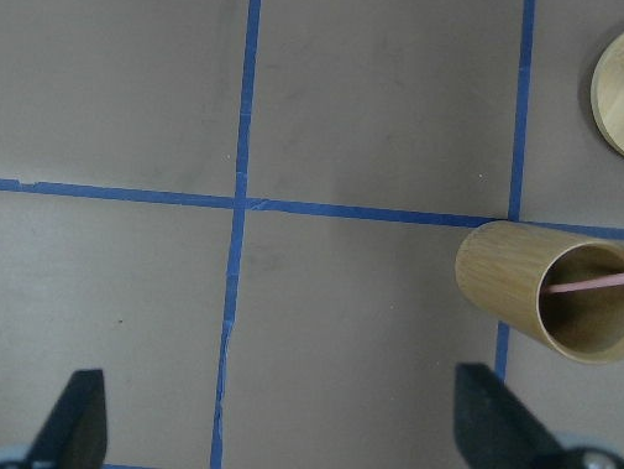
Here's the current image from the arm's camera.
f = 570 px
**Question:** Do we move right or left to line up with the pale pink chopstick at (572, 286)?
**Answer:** right

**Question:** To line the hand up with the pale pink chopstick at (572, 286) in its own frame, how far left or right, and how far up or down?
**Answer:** right: 0.231 metres, down: 0.052 metres

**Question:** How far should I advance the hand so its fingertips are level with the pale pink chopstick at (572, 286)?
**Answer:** approximately 0.248 metres

